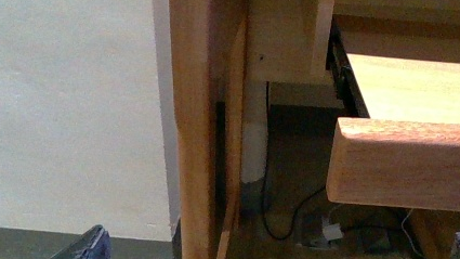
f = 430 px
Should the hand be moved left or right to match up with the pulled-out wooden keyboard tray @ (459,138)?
Going by the photo, right.

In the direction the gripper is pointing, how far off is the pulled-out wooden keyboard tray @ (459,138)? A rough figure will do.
Around 0.12 m to go.

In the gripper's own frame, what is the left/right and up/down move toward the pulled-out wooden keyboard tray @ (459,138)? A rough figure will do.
The gripper should go 0.11 m right and 0.04 m down.

